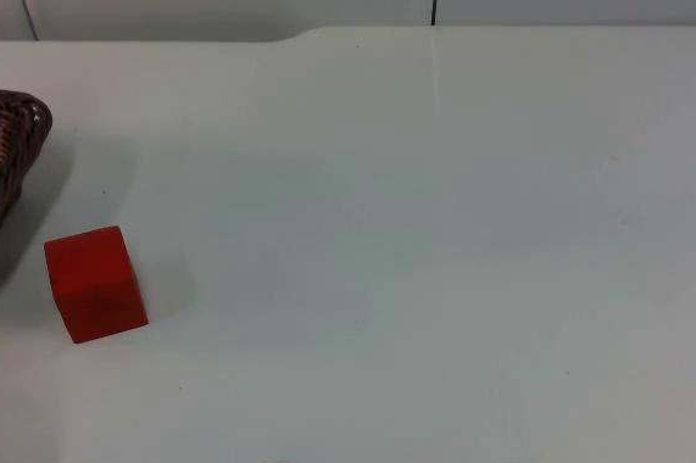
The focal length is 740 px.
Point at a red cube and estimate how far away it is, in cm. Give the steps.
Position in the image: (95, 283)
Endpoints: (79, 234), (108, 336)
Size in pixels = √((108 - 79)² + (336 - 234)²) = 106 px
Physical size ≈ 6.8 cm
Depth = focal length · physical size / size in pixels = 740 · 6.8 / 106 = 47.5 cm
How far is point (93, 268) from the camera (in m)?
0.46
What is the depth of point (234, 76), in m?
0.68
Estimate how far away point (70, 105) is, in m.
0.65
